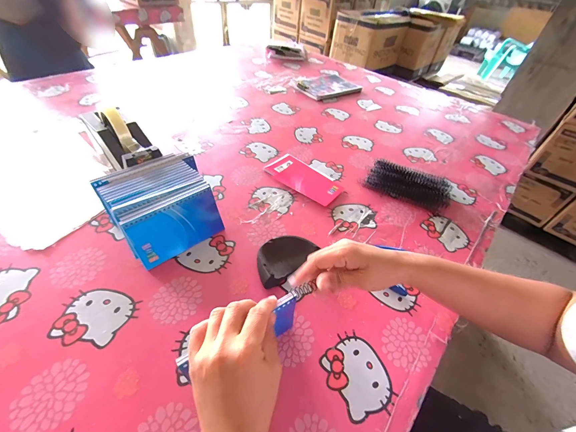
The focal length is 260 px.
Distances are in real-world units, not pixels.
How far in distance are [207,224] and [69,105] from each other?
23.76 inches

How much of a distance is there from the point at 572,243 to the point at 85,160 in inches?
91.78

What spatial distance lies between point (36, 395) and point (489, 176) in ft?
2.876

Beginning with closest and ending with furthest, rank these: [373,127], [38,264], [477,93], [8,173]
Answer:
1. [38,264]
2. [8,173]
3. [373,127]
4. [477,93]

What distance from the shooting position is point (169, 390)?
0.289 meters

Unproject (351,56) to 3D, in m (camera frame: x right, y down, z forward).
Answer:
(0.461, -1.157, 1.913)

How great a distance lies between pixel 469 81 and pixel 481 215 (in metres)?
2.249

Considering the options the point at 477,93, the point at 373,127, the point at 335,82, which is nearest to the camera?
the point at 373,127

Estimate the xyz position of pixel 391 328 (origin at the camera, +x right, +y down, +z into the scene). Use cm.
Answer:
(14.1, 15.4, 36.0)

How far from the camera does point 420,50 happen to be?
2.111 m

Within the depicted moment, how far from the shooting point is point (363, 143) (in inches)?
27.33

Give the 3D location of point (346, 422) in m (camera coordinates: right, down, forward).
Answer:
(0.063, 0.223, 0.285)

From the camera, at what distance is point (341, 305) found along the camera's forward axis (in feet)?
1.226

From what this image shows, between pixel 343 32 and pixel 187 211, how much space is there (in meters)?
2.024

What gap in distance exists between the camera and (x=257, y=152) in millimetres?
619

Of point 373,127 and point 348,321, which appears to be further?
point 373,127

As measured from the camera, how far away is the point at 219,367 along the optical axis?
0.205 metres

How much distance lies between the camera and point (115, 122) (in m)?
0.446

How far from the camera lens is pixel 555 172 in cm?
143.3

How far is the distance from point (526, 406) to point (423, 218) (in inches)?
45.36

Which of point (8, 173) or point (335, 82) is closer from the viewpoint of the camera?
point (8, 173)

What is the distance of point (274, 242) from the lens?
0.413 metres
